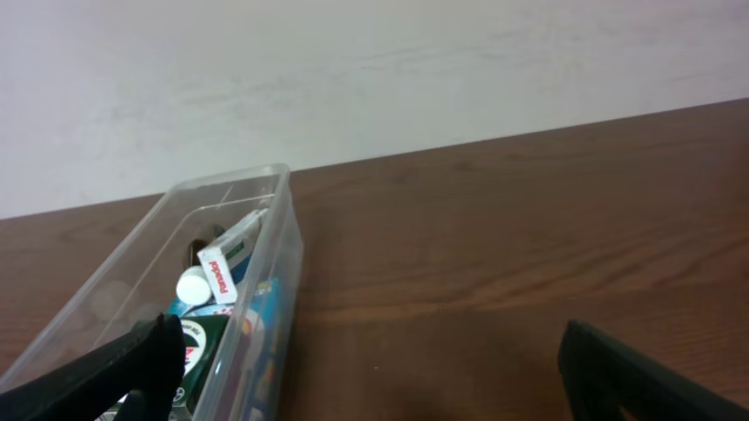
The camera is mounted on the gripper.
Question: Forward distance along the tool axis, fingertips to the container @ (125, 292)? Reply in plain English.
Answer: The forward offset of the container @ (125, 292) from the gripper's fingertips along the approach axis is 17.3 cm.

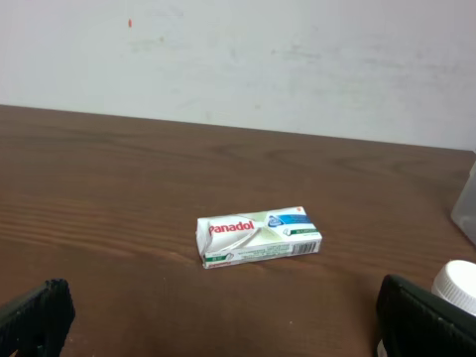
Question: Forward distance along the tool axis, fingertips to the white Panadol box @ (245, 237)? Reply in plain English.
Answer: The forward offset of the white Panadol box @ (245, 237) from the gripper's fingertips along the approach axis is 19.1 cm.

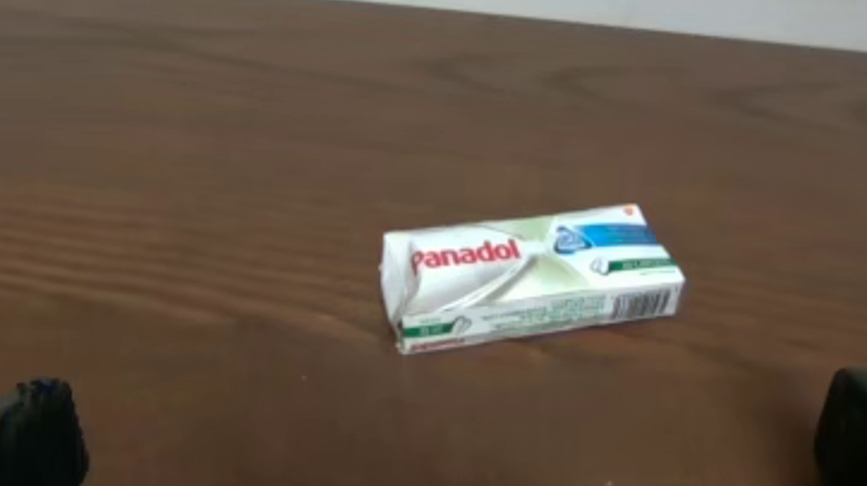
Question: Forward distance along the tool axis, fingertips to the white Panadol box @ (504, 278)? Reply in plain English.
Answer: The forward offset of the white Panadol box @ (504, 278) from the gripper's fingertips along the approach axis is 18.9 cm.

